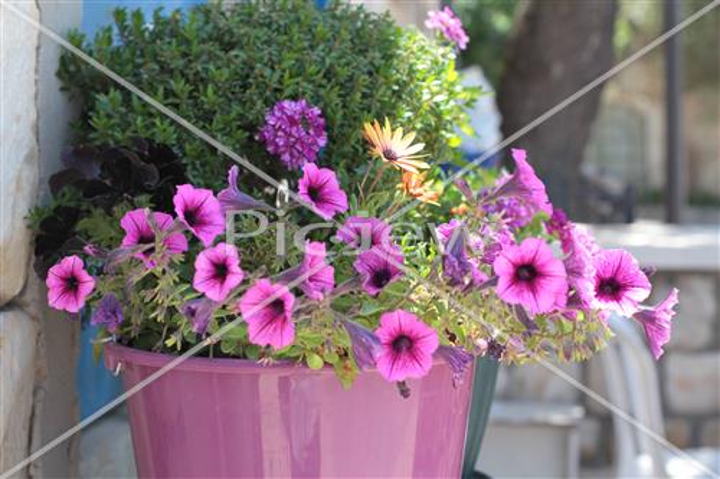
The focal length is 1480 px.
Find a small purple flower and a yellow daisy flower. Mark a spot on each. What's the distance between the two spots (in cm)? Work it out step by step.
Small purple flower: pixel (294, 133), depth ≈ 139.4 cm
Yellow daisy flower: pixel (395, 147), depth ≈ 131.8 cm
Offset in the image plane ≈ 9.5 cm
Depth offset = 139.4 − 131.8 = 7.6 cm
Total distance = √(offset in the image plane² + depth offset²) = √(9.5² + 7.6²) = 12.2 cm
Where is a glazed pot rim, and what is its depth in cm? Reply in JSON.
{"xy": [212, 363], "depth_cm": 123.0}
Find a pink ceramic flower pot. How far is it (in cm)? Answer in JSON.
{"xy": [290, 422], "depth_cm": 123.2}
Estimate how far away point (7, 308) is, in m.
1.412
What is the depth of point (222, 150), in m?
1.427
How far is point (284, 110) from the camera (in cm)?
140.3
